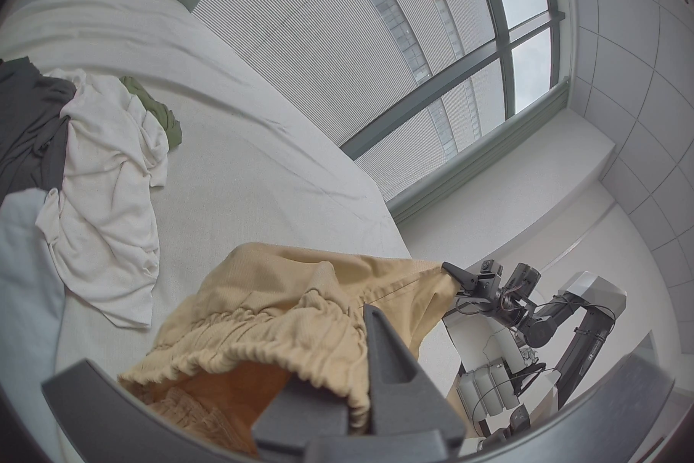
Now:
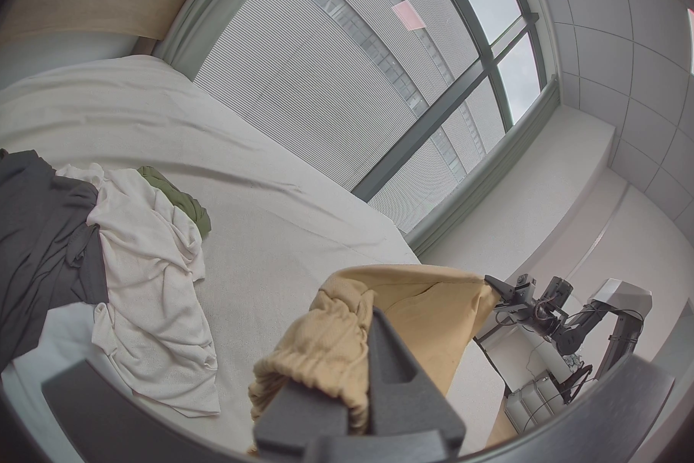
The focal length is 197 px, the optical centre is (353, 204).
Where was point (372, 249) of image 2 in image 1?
[350, 202]
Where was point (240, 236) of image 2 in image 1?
[211, 155]
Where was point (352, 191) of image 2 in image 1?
[340, 146]
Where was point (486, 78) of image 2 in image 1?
[497, 60]
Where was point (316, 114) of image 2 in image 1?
[315, 61]
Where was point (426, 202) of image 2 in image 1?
[413, 172]
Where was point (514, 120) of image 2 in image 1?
[517, 109]
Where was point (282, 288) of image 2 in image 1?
[246, 214]
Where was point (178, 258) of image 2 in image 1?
[139, 157]
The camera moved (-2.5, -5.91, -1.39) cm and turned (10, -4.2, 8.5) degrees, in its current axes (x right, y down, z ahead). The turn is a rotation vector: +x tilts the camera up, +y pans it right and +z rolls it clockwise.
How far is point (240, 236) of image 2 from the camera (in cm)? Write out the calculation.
Same point in image 1: (211, 155)
Lens distortion: too large to triangulate
Depth by eye ~ 35.9 cm
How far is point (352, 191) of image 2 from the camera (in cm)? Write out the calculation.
Same point in image 1: (340, 146)
Lens distortion: small
Corrected for the turn = (340, 146) rotated by (-10, 4.2, -8.5) degrees = (349, 183)
Parallax in y = 183 - 191 = -8 px, too small to triangulate
Depth by eye ~ 159.2 cm
